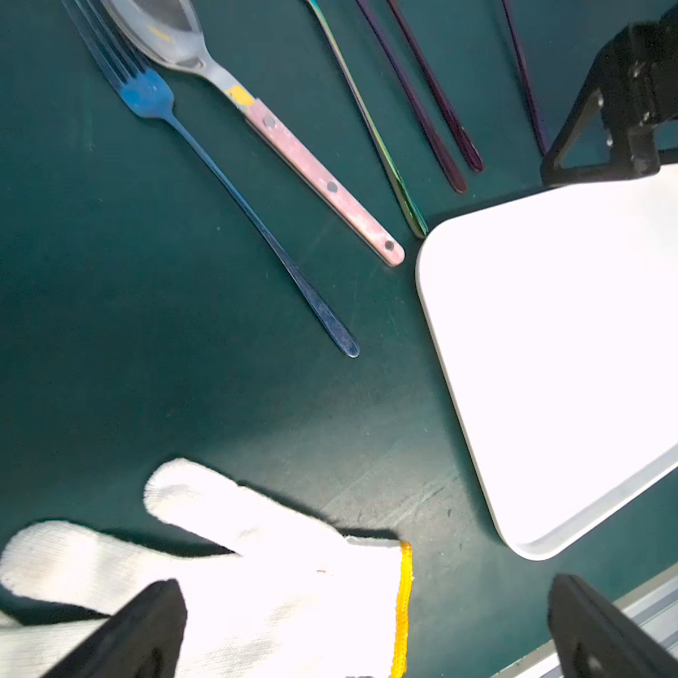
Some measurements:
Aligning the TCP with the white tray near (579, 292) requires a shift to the right.
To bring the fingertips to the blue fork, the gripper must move 12 centimetres to the left, 12 centimetres up and 17 centimetres forward.
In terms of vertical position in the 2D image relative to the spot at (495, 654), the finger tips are further up.
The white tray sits 29 centimetres from the camera.
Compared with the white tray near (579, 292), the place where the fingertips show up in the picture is lower.
